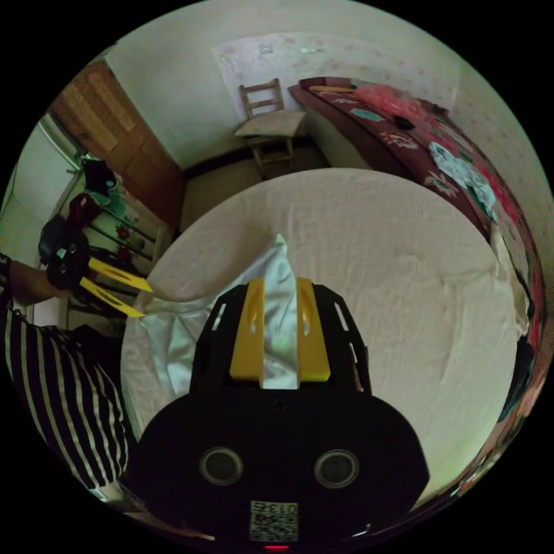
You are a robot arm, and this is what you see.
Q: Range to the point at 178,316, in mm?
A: The camera is 255 mm from the point at 178,316.
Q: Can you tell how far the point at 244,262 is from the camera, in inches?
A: That's 10.6 in.
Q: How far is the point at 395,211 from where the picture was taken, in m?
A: Approximately 0.254 m.
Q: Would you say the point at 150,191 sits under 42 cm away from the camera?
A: no
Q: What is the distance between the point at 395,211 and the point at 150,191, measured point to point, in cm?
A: My estimate is 162.0 cm.
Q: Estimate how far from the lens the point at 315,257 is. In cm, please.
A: 25.1 cm, roughly.
